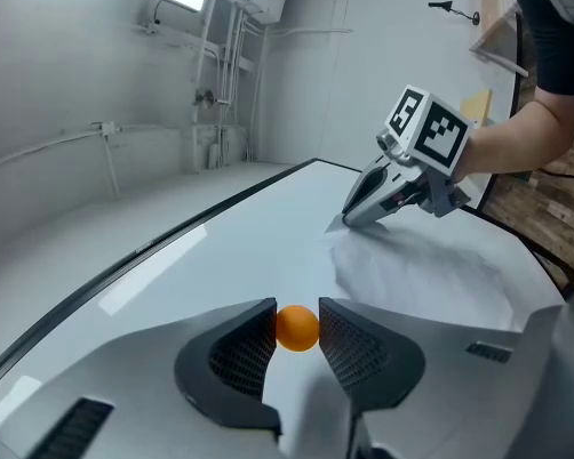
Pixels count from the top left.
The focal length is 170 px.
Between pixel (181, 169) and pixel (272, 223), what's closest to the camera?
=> pixel (272, 223)
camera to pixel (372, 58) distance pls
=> 119.4 centimetres
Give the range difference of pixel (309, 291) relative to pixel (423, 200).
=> -2.9 centimetres
